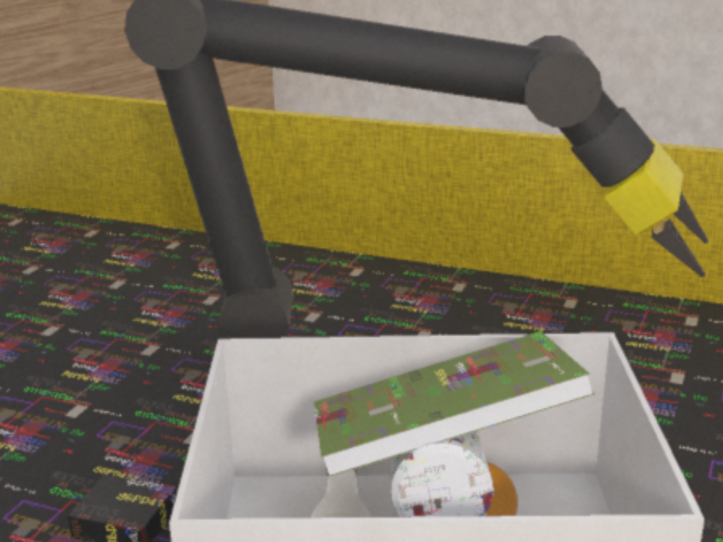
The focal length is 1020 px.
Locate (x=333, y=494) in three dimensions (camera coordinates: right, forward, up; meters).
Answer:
(-0.027, 0.980, -0.216)

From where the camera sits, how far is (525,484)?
108.1 centimetres

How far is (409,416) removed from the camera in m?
0.873

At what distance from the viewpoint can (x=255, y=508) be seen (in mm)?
1048

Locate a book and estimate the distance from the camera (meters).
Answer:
(446,400), 0.886 meters

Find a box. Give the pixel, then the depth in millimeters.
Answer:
(123,512), 1003 millimeters

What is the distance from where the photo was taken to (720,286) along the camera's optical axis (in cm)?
146.8

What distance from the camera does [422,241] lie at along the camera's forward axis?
63.72 inches

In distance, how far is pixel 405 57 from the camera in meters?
1.092

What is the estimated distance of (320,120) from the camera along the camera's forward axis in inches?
63.12

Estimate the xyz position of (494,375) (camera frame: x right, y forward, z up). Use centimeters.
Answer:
(11.9, 91.6, -9.3)

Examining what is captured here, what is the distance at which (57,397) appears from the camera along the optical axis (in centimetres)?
126.6
